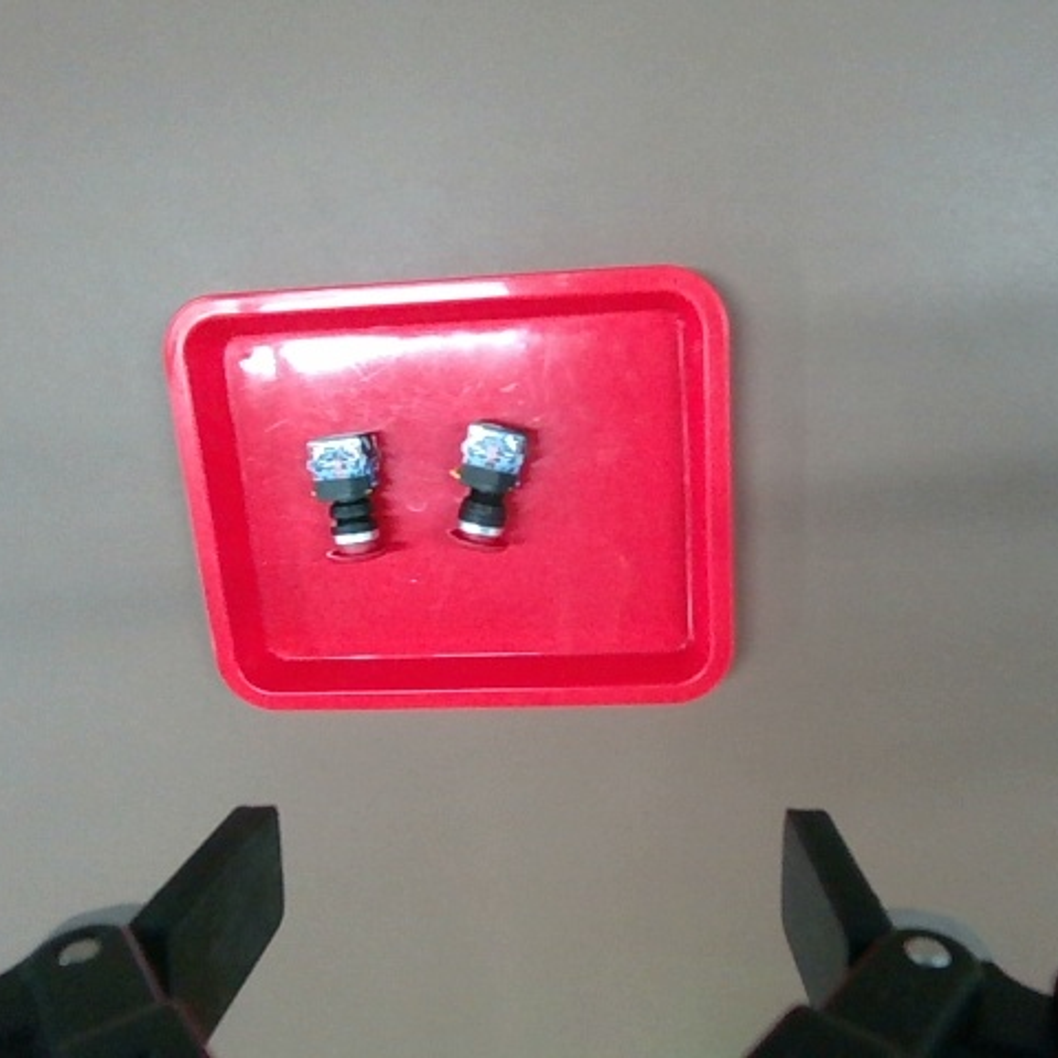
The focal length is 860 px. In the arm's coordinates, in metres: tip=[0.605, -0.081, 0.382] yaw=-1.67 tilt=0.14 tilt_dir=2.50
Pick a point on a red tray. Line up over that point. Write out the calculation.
Red tray: at (602, 605)
Going straight down, the gripper lands at: (613, 511)
Offset right in the picture ≈ -0.008 m
Offset up in the picture ≈ -0.062 m
Picture right, in the arm's axes = (cos(yaw), sin(yaw)) = (cos(-1.67), sin(-1.67)) = (-0.099, -0.995)
Picture up, in the arm's axes = (-sin(yaw), cos(yaw)) = (0.995, -0.099)
Move = offset right × picture right + offset up × picture up = -0.008 × (-0.099, -0.995) + (-0.062) × (0.995, -0.099) = (-0.061, 0.014) m
New position = tip + move = (0.605, -0.081) + (-0.061, 0.014) = (0.544, -0.067) m
Distance to move = √((-0.061)² + 0.014²) = 0.063 m
Already lined up (within 0.02 m)? 0.063 ≥ 0.02, so no
